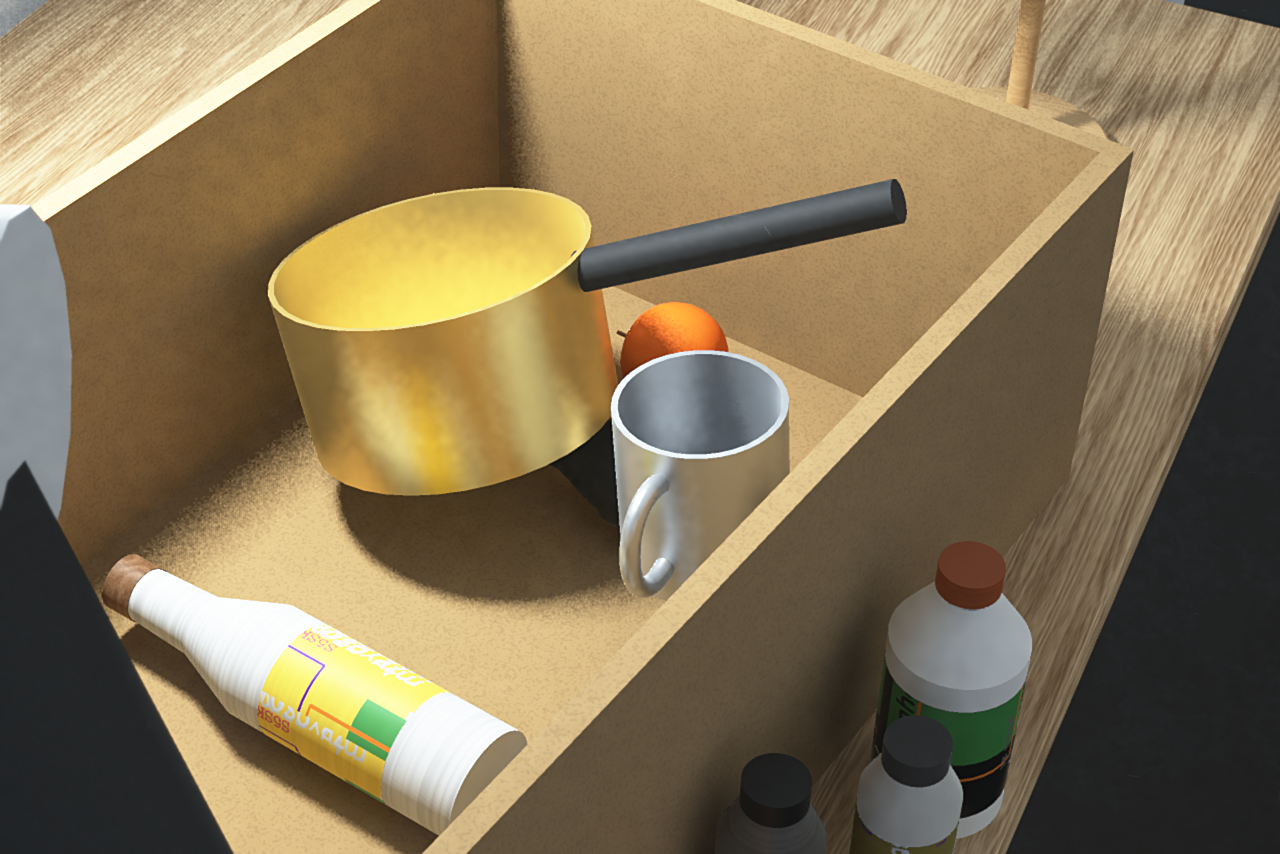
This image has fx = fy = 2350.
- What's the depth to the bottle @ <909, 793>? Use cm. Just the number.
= 102.1
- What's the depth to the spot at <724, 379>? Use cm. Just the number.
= 115.4
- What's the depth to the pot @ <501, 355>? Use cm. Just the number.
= 115.7
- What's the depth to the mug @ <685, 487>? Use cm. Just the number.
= 109.4
